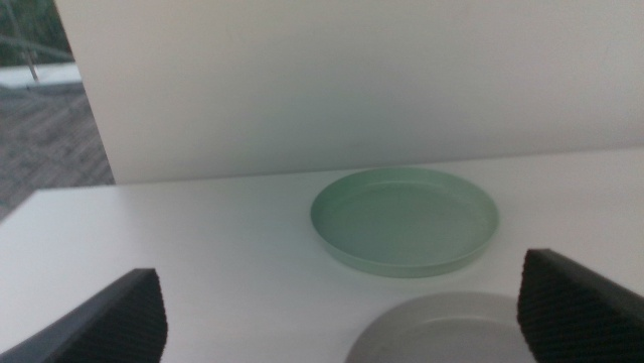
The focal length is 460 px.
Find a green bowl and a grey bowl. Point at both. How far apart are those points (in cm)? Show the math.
Green bowl: at (405, 219), depth: about 48.6 cm
Grey bowl: at (442, 333), depth: about 34.3 cm
Gap across the image: about 7.3 cm
Depth gap = 48.6 - 34.3 = 14.3 cm
Straight-line distance = sqrt(gap across the image^2 + depth gap^2) = sqrt(7.3^2 + 14.3^2) = 16.1 cm
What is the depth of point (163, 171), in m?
0.631
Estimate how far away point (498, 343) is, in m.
0.332
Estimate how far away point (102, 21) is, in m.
0.534
